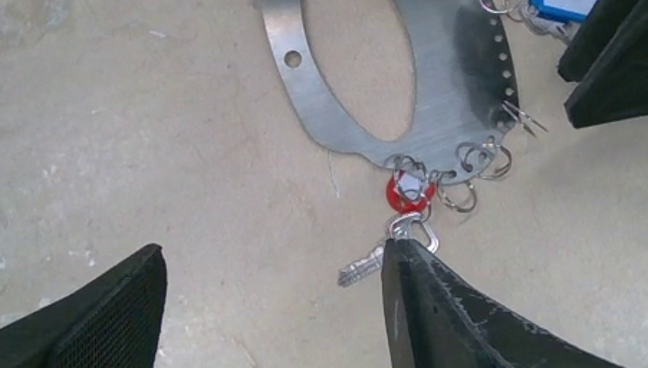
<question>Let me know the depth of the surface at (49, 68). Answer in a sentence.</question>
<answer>The depth is 32.0 cm.</answer>
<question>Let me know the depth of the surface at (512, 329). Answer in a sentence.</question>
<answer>The depth is 9.5 cm.</answer>
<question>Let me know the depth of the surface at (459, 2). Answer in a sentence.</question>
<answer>The depth is 32.5 cm.</answer>
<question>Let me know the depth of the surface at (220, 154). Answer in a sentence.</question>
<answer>The depth is 31.5 cm.</answer>
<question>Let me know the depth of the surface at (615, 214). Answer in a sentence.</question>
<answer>The depth is 31.3 cm.</answer>
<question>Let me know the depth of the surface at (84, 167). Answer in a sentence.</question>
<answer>The depth is 31.3 cm.</answer>
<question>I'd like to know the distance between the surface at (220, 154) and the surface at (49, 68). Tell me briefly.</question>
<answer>Around 10.3 cm.</answer>
